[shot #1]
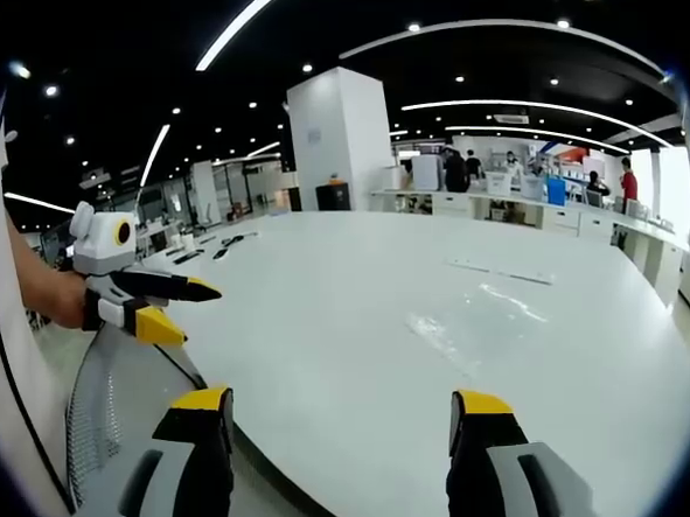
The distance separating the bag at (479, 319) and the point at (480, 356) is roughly 96 mm.
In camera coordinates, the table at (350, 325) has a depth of 400 mm.
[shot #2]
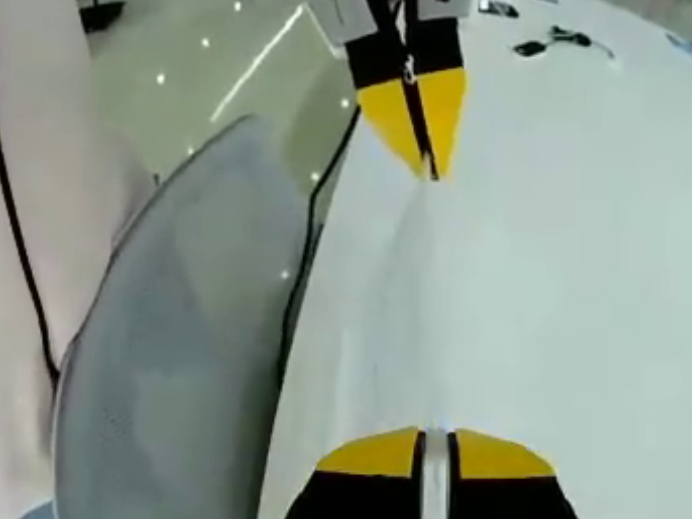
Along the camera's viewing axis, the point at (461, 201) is 538 mm out.
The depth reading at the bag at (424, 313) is 443 mm.
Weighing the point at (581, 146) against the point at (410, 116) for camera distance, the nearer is the point at (410, 116).
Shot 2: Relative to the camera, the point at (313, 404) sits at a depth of 383 mm.
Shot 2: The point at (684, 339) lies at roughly 428 mm from the camera.
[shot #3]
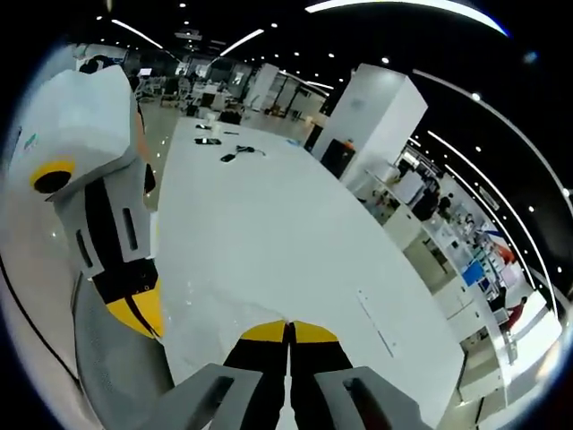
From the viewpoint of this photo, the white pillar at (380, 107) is 2156 mm away.
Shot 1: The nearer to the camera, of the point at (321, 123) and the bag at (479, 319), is the bag at (479, 319).
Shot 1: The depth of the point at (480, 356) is 284 mm.
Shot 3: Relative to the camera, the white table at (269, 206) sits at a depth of 745 mm.
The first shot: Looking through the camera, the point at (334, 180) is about 3102 mm away.
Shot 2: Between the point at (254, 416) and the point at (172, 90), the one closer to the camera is the point at (254, 416).
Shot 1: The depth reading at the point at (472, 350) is 298 mm.
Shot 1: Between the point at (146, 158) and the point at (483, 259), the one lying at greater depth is the point at (146, 158).
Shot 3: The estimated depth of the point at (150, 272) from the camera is 99 mm.
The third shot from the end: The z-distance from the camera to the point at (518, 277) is 481 mm.
